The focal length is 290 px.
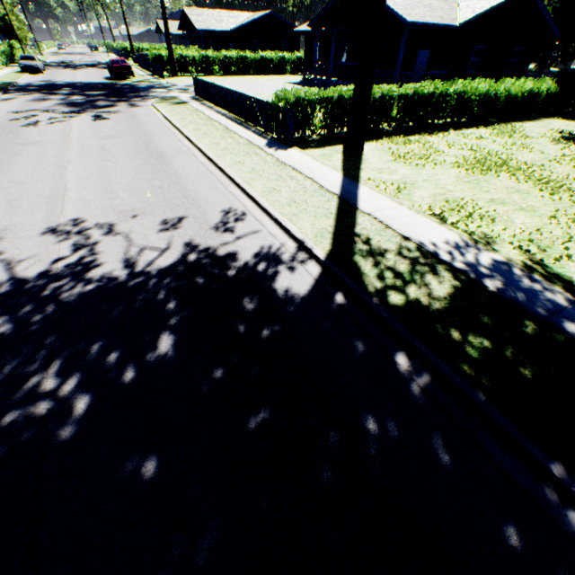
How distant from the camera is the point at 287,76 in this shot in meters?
38.1

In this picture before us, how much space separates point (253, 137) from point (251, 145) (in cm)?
133

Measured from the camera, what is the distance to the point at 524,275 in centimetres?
530

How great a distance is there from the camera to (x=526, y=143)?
44.3 feet

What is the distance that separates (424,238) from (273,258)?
3331 mm

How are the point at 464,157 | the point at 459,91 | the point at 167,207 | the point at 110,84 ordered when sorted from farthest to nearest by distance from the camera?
the point at 110,84 → the point at 459,91 → the point at 464,157 → the point at 167,207

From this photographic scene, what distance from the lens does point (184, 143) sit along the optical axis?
12.0 metres

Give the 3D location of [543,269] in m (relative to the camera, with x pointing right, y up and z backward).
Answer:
(5.02, 0.36, -5.64)

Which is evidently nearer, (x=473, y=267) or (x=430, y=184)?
(x=473, y=267)

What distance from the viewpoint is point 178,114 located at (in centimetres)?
1602

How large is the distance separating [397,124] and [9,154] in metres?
16.6

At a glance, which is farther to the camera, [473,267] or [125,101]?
[125,101]

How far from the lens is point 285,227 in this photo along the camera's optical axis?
652 cm

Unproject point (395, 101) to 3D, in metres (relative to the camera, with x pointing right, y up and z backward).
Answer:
(5.23, 9.01, -13.90)

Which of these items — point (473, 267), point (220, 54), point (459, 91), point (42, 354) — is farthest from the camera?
point (220, 54)

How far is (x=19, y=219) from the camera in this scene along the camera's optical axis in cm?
658

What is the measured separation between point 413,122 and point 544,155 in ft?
20.9

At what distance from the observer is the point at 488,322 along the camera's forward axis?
435cm

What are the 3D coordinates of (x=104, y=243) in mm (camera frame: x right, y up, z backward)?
(-3773, 918, -5934)

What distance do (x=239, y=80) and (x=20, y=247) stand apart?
3528 centimetres

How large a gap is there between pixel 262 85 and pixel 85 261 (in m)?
31.0

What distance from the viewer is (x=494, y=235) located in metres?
6.61

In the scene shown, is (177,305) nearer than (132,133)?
Yes
